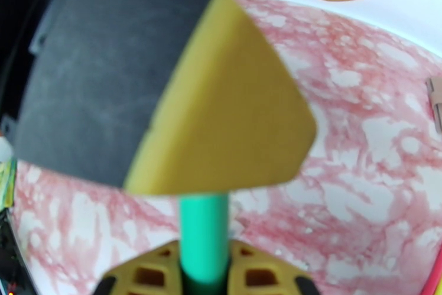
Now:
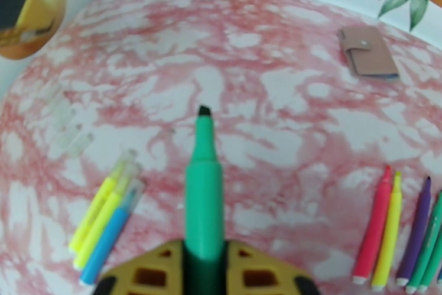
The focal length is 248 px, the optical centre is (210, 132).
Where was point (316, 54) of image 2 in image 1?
[409, 104]
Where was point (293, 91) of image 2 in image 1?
[390, 143]
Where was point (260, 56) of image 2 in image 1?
[361, 99]
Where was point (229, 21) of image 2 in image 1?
[329, 53]
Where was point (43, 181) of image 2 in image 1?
[118, 200]
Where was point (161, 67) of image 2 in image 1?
hidden
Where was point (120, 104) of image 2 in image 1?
hidden
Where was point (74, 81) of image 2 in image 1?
hidden
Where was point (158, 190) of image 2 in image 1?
[257, 234]
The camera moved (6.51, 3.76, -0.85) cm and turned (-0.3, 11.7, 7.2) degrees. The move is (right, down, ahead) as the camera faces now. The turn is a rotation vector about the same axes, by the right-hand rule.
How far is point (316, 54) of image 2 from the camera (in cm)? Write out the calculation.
Match in image 1: (409, 104)
Lens distortion: too large to triangulate
Estimated depth ≈ 30.6 cm
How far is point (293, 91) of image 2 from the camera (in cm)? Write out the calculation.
Match in image 1: (390, 143)
Lens distortion: too large to triangulate
Estimated depth ≈ 28.0 cm
